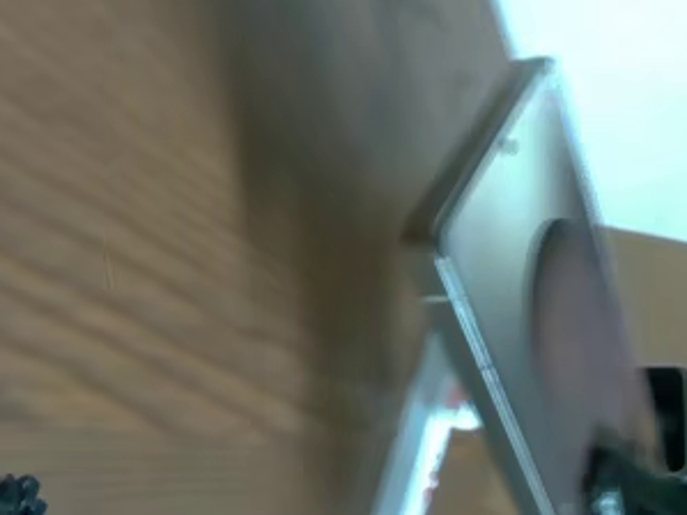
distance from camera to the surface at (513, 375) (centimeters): 15.2
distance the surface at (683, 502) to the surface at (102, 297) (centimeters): 20.0
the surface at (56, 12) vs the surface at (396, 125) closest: surface at (56, 12)
